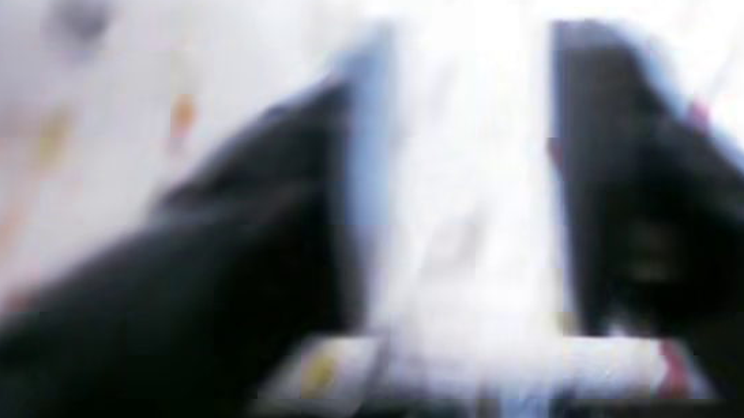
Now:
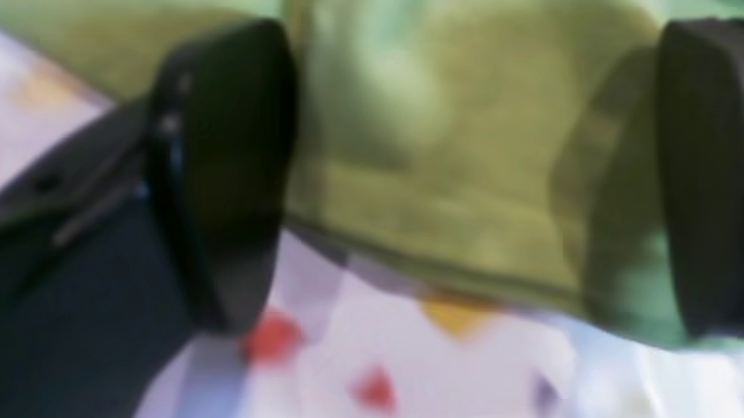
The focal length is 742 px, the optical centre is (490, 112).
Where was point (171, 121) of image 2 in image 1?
moved
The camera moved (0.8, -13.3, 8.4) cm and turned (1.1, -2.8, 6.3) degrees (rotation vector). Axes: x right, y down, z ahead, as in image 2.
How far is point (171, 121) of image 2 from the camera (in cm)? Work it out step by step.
In image 1: it moved, so can't triangulate
Estimated depth ≈ 7.7 cm
